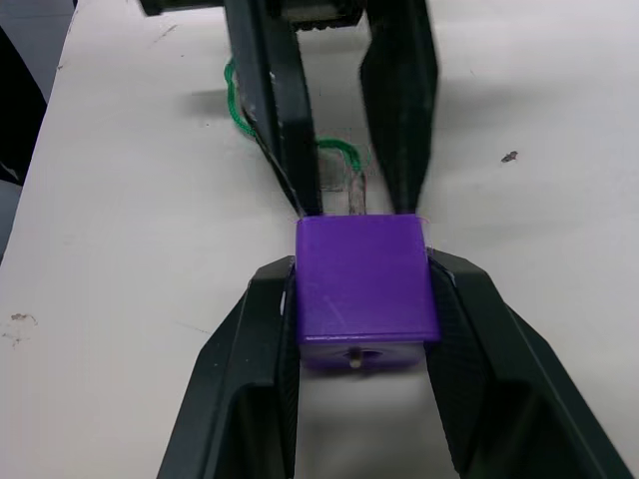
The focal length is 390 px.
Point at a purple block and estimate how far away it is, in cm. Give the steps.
Position in the image: (364, 293)
Endpoints: (297, 293), (431, 289)
Size in the image = √((431 - 297)² + (293 - 289)²) = 134 px
Physical size ≈ 2.7 cm
Distance = focal length · physical size / size in the image = 390 · 2.7 / 134 = 7.9 cm
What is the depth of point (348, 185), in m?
0.113
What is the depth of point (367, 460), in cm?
8.2
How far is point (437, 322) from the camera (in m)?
0.075
